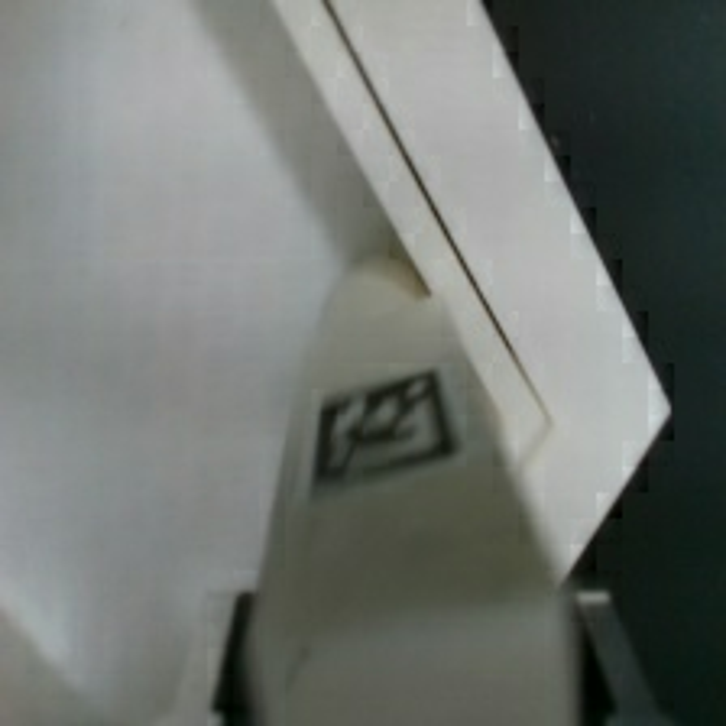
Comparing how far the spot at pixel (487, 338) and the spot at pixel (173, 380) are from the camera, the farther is the spot at pixel (173, 380).
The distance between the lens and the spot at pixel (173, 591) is 15.0cm.
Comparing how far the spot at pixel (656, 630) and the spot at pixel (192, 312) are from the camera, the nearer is the spot at pixel (192, 312).
